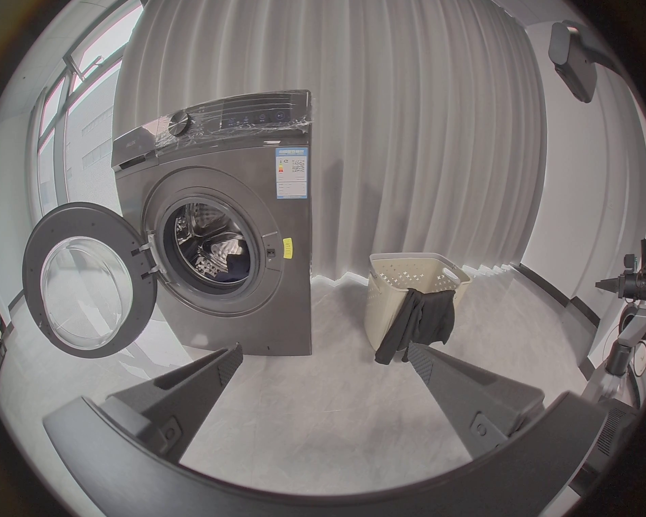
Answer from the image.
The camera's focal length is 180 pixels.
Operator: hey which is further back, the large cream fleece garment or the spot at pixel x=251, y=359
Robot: Not in this picture
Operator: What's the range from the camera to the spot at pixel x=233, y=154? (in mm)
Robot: 322 millimetres
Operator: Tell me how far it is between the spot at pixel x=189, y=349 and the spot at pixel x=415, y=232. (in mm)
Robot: 1391 millimetres
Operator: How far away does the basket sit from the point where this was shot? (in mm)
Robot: 787 millimetres
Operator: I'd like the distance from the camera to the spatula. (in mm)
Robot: Not found
